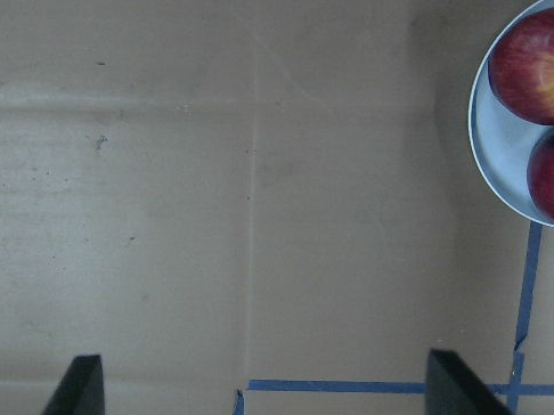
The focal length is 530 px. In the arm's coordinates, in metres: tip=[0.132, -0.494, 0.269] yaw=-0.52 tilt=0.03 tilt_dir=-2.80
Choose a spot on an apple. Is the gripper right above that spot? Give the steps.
Apple: pixel (537, 59)
Spot straight below the gripper: (244, 208)
Offset right in the picture ≈ 0.190 m
Offset up in the picture ≈ 0.107 m
Picture right, in the arm's axes = (cos(yaw), sin(yaw)) = (cos(-0.52), sin(-0.52)) = (0.868, -0.497)
Picture up, in the arm's axes = (-sin(yaw), cos(yaw)) = (0.497, 0.868)
Move = offset right * picture right + offset up * picture up = 0.190 * (0.868, -0.497) + 0.107 * (0.497, 0.868) = (0.218, -0.002) m
Target = tip + move = (0.132, -0.494) + (0.218, -0.002) = (0.350, -0.496) m
Distance to move = sqrt(0.218^2 + (-0.002)^2) = 0.218 m
Lined up (within 0.02 m)? 0.218 >= 0.02, so no
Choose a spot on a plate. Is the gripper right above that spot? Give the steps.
Plate: pixel (505, 139)
Spot straight below the gripper: (244, 208)
Offset right in the picture ≈ 0.204 m
Offset up in the picture ≈ 0.052 m
Picture right, in the arm's axes = (cos(yaw), sin(yaw)) = (cos(-0.52), sin(-0.52)) = (0.868, -0.497)
Picture up, in the arm's axes = (-sin(yaw), cos(yaw)) = (0.497, 0.868)
Move = offset right * picture right + offset up * picture up = 0.204 * (0.868, -0.497) + 0.052 * (0.497, 0.868) = (0.203, -0.056) m
Target = tip + move = (0.132, -0.494) + (0.203, -0.056) = (0.335, -0.550) m
Distance to move = sqrt(0.203^2 + (-0.056)^2) = 0.211 m
Lined up (within 0.02 m)? 0.211 >= 0.02, so no
